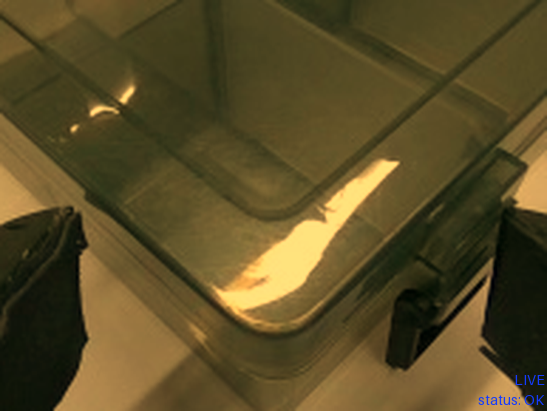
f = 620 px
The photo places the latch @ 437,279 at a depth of 96 millimetres.
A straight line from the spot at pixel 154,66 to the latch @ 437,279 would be 60 millimetres long.
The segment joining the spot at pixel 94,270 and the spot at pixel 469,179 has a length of 81 millimetres.
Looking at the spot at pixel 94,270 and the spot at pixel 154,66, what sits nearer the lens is the spot at pixel 154,66.
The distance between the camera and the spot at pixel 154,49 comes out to 112 millimetres.
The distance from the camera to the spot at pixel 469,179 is 95 millimetres.
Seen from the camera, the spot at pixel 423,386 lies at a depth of 117 millimetres.
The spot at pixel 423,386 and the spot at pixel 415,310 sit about 26 millimetres from each other.
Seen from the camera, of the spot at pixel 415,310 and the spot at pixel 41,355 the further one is the spot at pixel 415,310.
